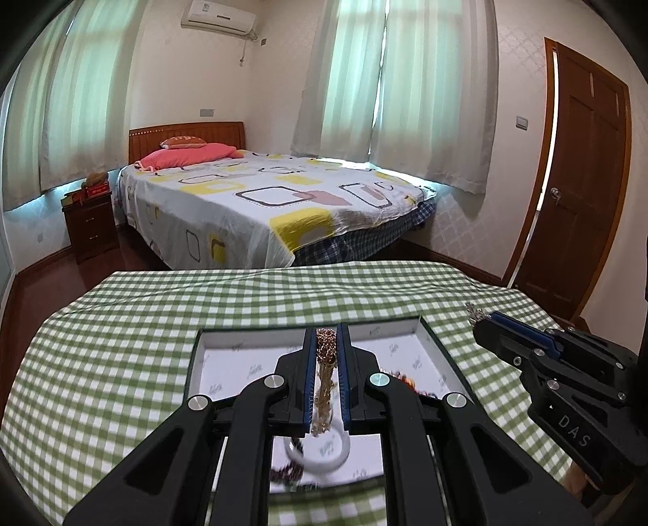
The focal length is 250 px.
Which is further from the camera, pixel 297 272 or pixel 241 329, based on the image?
pixel 297 272

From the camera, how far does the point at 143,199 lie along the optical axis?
1.06 m

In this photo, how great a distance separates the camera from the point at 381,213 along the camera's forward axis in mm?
998

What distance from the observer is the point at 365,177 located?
55.83 inches

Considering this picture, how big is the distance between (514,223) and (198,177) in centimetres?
196.9

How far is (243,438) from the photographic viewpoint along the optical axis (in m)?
0.05

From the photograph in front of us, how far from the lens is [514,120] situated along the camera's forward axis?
1056 mm

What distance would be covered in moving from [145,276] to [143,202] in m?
0.94

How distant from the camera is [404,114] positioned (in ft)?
4.69

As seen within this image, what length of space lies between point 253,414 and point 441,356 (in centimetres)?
31.8

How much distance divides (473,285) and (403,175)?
131.2 centimetres

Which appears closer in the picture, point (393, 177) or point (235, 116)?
point (393, 177)

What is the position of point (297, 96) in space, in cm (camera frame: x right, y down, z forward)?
(-28.9, -164.4, 190.8)

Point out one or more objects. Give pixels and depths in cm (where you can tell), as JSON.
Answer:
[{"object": "gold chain", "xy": [325, 372]}, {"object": "bed", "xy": [263, 202], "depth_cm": 69.6}, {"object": "white bangle", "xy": [324, 455]}, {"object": "nightstand", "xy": [91, 223]}, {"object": "brown door", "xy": [582, 194]}]

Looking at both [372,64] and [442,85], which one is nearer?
[442,85]

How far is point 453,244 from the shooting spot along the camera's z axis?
1.67m

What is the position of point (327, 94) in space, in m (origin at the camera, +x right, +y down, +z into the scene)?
(0.001, -1.411, 1.633)

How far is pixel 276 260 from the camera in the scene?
0.57 meters
